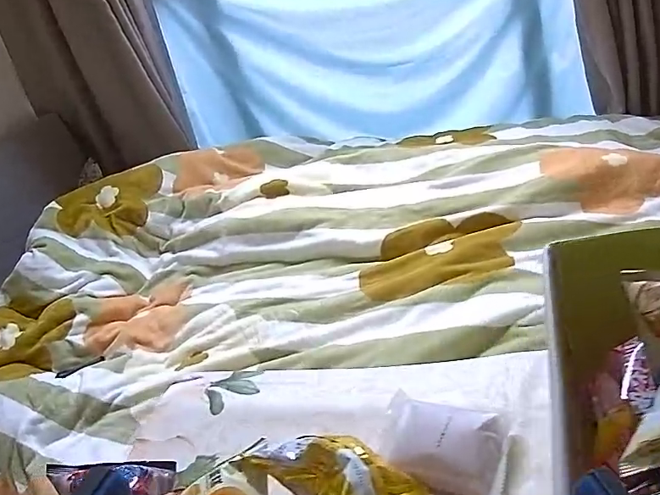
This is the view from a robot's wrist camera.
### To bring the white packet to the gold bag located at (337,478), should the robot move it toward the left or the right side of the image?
Left.

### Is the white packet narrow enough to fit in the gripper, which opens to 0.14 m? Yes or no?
Yes.

